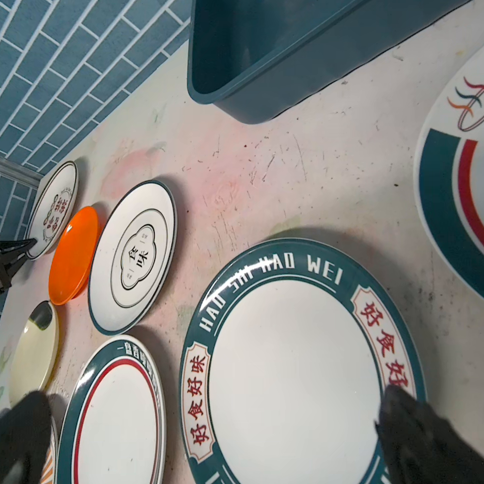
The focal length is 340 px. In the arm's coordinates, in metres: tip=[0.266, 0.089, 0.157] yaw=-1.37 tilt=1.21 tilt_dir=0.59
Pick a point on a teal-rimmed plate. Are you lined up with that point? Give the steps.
Teal-rimmed plate: at (298, 343)
Spot straight below the gripper: (399, 423)
Error right in the image ≈ -0.053 m
Error up in the image ≈ 0.047 m
Image right, in the arm's axes = (cos(yaw), sin(yaw)) = (cos(-1.37), sin(-1.37)) = (0.199, -0.980)
Image up, in the arm's axes = (-sin(yaw), cos(yaw)) = (0.980, 0.199)
Move = error right × image right + error up × image up = -0.053 × (0.199, -0.980) + 0.047 × (0.980, 0.199) = (0.036, 0.061) m
Goal = tip + move = (0.266, 0.089) + (0.036, 0.061) = (0.302, 0.150) m
Length of the move = √(0.036² + 0.061²) = 0.071 m
Lined up (within 0.02 m)? 0.071 ≥ 0.02, so no
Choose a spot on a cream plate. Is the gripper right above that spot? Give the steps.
Cream plate: at (135, 245)
Spot straight below the gripper: (399, 423)
Error right in the image ≈ -0.261 m
Error up in the image ≈ 0.195 m
Image right, in the arm's axes = (cos(yaw), sin(yaw)) = (cos(-1.37), sin(-1.37)) = (0.199, -0.980)
Image up, in the arm's axes = (-sin(yaw), cos(yaw)) = (0.980, 0.199)
Move = error right × image right + error up × image up = -0.261 × (0.199, -0.980) + 0.195 × (0.980, 0.199) = (0.139, 0.295) m
Goal = tip + move = (0.266, 0.089) + (0.139, 0.295) = (0.405, 0.384) m
Length of the move = √(0.139² + 0.295²) = 0.326 m
Lined up (within 0.02 m)? 0.326 ≥ 0.02, so no
